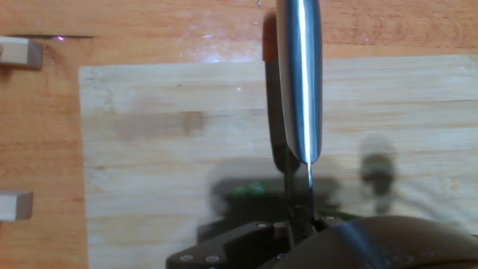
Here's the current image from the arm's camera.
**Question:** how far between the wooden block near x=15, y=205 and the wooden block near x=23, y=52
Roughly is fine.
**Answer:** about 4 inches

